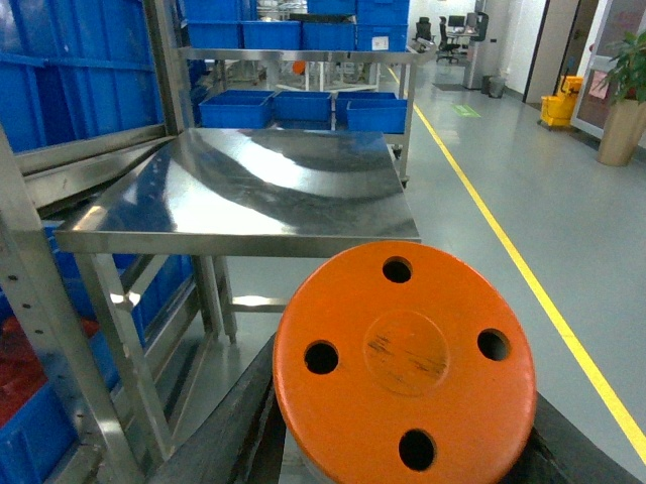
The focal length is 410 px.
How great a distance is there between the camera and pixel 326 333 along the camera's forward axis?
0.221ft

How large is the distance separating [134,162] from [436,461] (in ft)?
3.062

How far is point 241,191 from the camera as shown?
751 mm

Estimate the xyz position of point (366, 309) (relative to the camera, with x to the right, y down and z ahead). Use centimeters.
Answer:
(0.6, 1.0, 6.9)

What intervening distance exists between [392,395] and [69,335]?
0.706 meters

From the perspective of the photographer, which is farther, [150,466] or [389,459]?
[150,466]

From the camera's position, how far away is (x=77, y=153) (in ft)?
2.355

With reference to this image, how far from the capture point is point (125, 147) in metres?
0.892

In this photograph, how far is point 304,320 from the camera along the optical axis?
0.068 metres

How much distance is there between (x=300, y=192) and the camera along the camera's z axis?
2.464ft

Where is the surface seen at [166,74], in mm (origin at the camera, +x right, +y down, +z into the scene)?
(-406, -440, 995)

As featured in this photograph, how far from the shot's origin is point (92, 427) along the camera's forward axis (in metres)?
0.716

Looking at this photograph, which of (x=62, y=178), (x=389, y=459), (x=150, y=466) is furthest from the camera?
(x=150, y=466)

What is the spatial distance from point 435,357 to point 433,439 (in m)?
0.012

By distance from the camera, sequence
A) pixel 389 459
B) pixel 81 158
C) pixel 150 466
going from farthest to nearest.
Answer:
pixel 150 466 → pixel 81 158 → pixel 389 459

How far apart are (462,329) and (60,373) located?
0.754 m

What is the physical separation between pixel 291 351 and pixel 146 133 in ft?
3.480

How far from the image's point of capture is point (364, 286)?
0.071 meters

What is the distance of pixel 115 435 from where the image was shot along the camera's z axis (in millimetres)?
770

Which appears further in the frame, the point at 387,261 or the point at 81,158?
the point at 81,158

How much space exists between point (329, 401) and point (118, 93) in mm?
1046

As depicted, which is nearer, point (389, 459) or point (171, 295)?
point (389, 459)

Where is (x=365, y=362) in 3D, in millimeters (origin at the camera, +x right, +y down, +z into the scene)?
(6, 18, 66)
